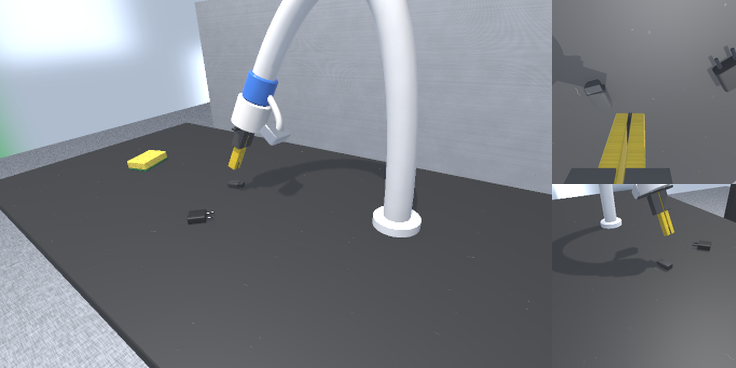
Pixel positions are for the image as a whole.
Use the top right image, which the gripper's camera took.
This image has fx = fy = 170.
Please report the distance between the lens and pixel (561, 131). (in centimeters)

25.0

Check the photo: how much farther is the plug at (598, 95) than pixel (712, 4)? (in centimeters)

3.6

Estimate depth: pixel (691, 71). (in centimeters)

20.7

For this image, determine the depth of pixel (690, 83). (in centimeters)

22.1

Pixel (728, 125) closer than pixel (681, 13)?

No.

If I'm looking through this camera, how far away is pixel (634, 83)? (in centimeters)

20.7

